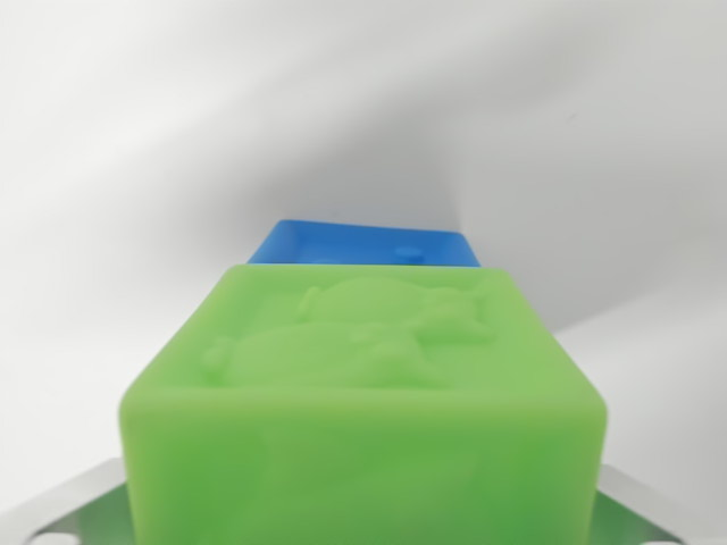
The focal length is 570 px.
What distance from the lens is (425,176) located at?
0.526 feet

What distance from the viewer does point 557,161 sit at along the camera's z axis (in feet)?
0.520

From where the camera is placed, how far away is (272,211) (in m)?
0.164

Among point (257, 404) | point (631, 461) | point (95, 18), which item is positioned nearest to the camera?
point (257, 404)

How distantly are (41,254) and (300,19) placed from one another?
0.327 ft

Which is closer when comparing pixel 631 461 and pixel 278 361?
pixel 278 361

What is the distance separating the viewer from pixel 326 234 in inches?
6.32

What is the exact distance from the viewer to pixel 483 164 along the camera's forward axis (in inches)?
6.26

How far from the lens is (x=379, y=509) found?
7.1cm

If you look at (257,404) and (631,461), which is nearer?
(257,404)

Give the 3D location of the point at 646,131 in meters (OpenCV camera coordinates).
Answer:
(0.074, -0.039, 0.156)

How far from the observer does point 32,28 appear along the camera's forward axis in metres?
0.149

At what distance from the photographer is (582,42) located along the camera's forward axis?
14.9 centimetres

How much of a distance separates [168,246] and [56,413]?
0.069 metres

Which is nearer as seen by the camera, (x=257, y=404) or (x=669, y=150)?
(x=257, y=404)

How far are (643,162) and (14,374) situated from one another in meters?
0.196

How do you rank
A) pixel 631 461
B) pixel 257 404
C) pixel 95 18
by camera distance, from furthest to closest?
pixel 631 461 > pixel 95 18 > pixel 257 404

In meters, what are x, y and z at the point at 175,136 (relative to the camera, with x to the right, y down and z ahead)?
(-0.054, -0.038, 0.157)

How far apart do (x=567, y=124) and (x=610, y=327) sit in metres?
0.062

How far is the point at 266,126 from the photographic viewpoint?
15.6 cm

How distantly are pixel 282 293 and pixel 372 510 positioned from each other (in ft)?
0.126

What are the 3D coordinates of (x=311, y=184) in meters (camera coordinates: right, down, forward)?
(-0.017, -0.025, 0.161)

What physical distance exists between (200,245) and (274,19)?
0.065 metres
